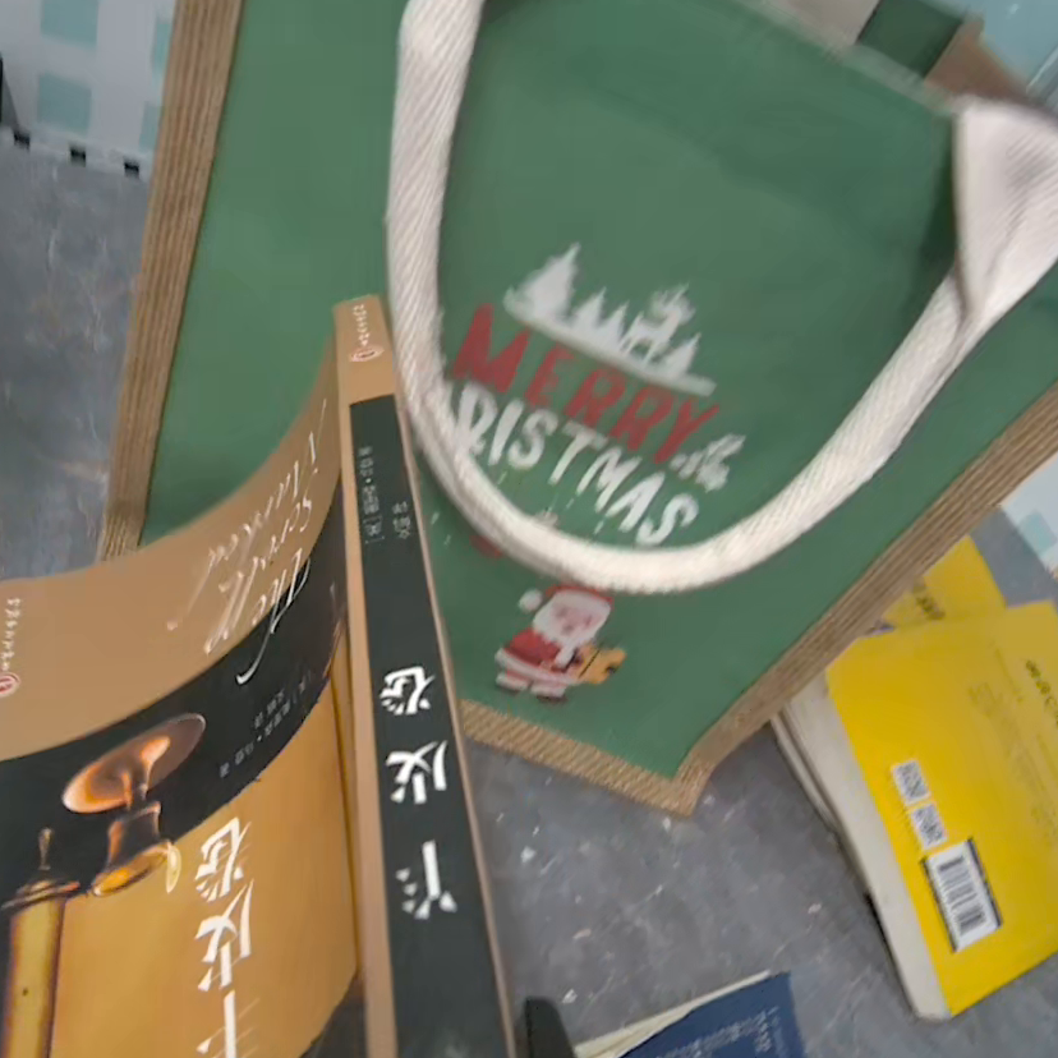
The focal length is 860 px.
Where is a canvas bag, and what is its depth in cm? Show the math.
Position in the image: (776, 295)
Edge pixels: (168, 94), (981, 515)
Span in the image = sqrt((981 - 168)^2 + (515 - 94)^2) = 916 px
Actual span: about 24.2 cm
Depth = focal length * actual span / span in the image = 860 * 24.2 / 916 = 22.7 cm
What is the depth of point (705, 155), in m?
0.19
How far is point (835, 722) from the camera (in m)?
0.36
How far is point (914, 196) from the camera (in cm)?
19.1
